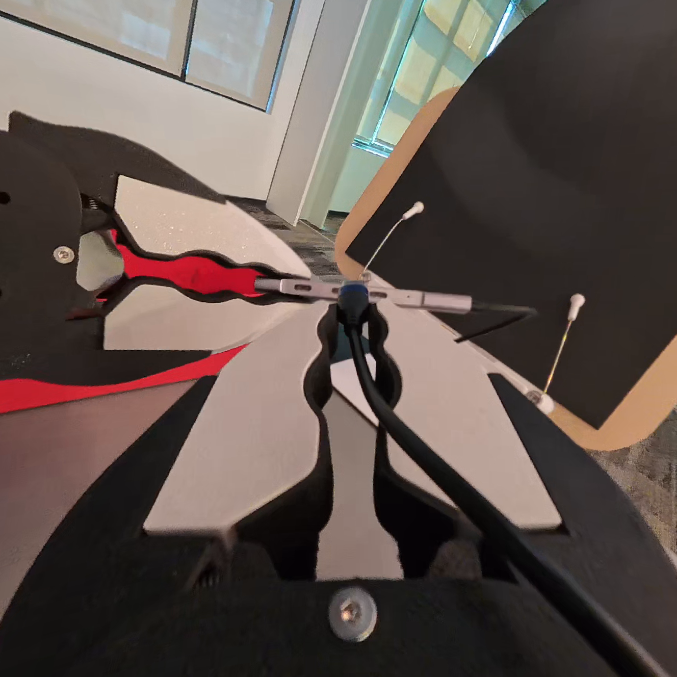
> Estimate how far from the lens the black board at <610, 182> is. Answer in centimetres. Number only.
33.6
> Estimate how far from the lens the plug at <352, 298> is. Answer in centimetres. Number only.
14.0
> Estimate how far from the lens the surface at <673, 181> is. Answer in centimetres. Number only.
31.6
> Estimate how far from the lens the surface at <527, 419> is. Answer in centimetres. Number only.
8.2
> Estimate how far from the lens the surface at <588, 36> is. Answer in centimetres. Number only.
38.8
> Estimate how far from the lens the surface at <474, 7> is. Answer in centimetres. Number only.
418.0
